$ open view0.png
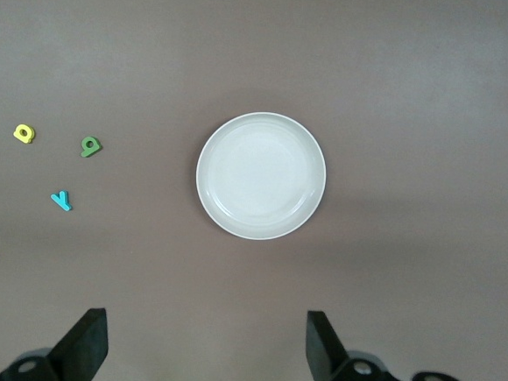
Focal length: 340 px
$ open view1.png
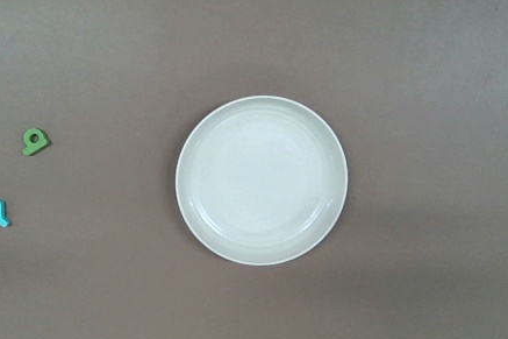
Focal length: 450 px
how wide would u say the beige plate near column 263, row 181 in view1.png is 200 millimeters
